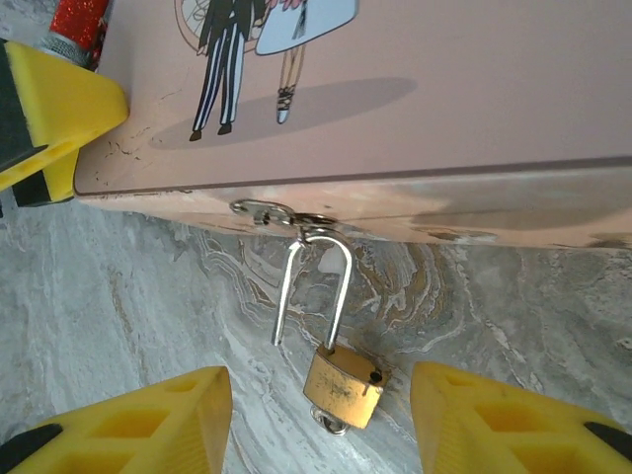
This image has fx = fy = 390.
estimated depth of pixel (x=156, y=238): 11.2 in
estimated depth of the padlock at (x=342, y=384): 5.8 in
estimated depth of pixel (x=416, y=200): 3.6 in
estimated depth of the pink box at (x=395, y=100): 3.2 in
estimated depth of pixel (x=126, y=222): 12.5 in
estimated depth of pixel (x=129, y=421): 2.8 in
